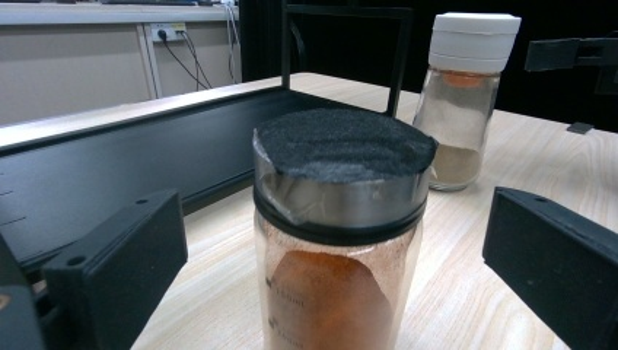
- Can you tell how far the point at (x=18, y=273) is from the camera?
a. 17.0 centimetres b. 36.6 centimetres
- a. 17.0 centimetres
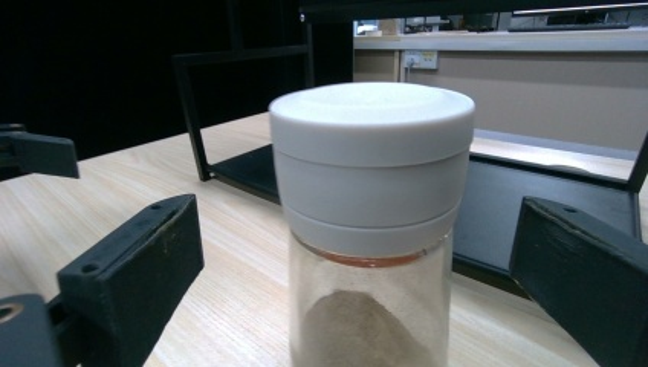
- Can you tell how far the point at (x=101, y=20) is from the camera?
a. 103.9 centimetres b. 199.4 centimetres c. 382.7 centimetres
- a. 103.9 centimetres
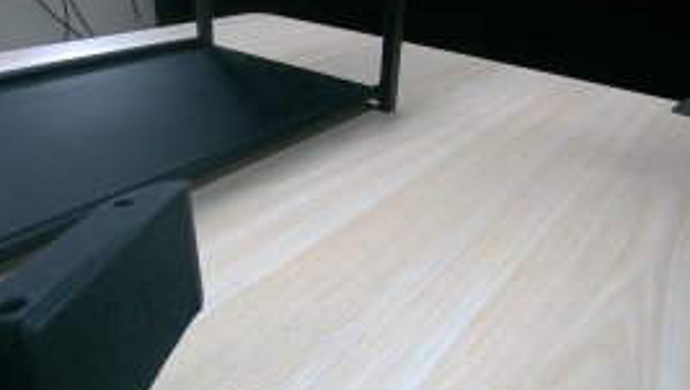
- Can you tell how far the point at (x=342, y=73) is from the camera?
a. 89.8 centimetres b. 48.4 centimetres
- b. 48.4 centimetres
